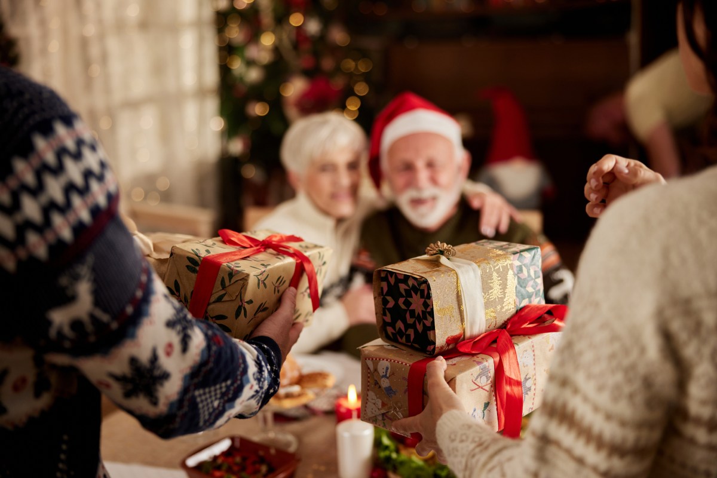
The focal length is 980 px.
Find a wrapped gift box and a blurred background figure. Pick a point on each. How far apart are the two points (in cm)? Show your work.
Wrapped gift box: at (458, 377), depth ≈ 118.4 cm
Blurred background figure: at (327, 215), depth ≈ 221.0 cm
Difference in the image plane ≈ 29.2 cm
Depth difference = 221.0 − 118.4 = 102.6 cm
Total distance = √(difference in the image plane² + depth difference²) = √(29.2² + 102.6²) = 106.7 cm
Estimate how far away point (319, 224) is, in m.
2.189
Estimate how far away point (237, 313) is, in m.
1.232
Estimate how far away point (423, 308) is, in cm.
121.6
